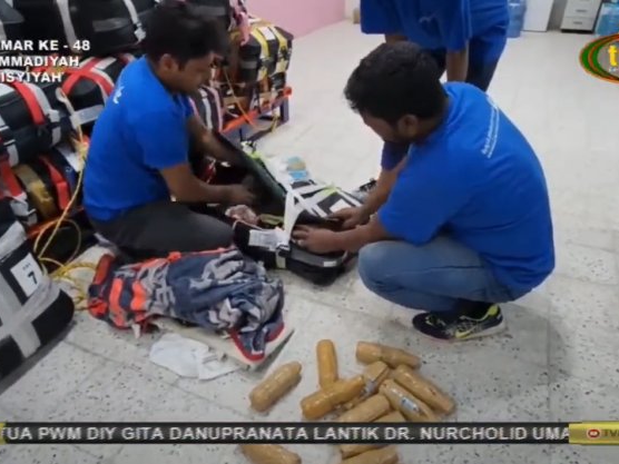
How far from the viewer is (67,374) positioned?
140cm

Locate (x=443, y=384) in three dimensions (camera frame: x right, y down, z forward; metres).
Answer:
(0.37, 0.42, 1.37)

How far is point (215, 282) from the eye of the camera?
58.0 inches

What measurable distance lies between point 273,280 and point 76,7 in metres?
1.20

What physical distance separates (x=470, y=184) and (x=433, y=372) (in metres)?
0.58

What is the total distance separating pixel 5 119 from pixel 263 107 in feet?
4.48

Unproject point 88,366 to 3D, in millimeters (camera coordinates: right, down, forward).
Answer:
(-629, 383, 1425)

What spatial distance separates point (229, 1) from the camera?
2183mm

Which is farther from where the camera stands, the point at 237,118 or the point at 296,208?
the point at 237,118

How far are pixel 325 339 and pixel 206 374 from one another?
36 cm

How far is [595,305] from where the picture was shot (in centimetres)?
163

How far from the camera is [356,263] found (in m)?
1.81

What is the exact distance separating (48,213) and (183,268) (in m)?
0.58

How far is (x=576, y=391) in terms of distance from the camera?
4.42ft

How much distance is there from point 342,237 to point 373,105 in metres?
0.46

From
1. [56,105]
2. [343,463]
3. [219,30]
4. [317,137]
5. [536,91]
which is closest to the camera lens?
[343,463]

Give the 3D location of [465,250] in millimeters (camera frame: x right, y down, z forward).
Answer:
(420, 51, 1333)

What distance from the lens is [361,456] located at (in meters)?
1.15

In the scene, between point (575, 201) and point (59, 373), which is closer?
point (59, 373)

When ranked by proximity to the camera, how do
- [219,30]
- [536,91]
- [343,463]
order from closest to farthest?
[343,463]
[219,30]
[536,91]

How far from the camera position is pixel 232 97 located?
8.06 feet

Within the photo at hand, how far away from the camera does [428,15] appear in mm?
1668

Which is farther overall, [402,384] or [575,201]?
[575,201]
